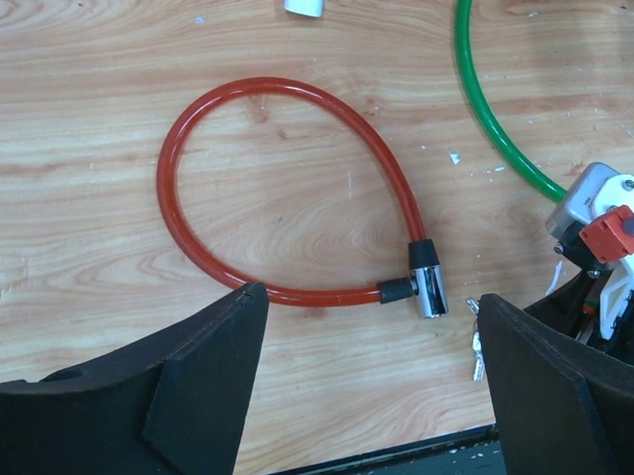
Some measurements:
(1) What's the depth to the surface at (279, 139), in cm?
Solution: 36.3 cm
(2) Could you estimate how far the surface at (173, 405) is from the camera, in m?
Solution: 0.086 m
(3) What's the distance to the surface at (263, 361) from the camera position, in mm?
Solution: 346 mm
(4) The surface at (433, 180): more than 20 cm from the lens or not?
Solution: yes
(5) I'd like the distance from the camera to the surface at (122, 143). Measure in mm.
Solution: 356 mm
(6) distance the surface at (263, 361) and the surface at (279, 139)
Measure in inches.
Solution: 6.8 in
